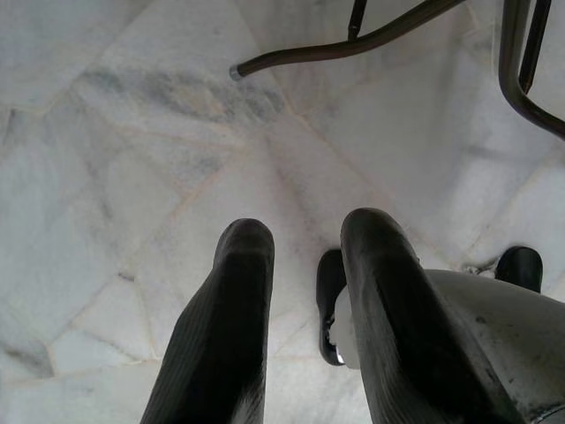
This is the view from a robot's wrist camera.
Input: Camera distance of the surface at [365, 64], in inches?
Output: 26.0in.
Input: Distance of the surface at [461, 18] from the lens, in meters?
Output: 0.653m.
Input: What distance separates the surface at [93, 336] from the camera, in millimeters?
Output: 670mm.
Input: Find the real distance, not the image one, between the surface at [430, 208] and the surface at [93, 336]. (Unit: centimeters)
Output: 66.6cm.
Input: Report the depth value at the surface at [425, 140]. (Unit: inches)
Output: 25.6in.
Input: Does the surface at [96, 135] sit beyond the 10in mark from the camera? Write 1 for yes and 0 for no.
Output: 1
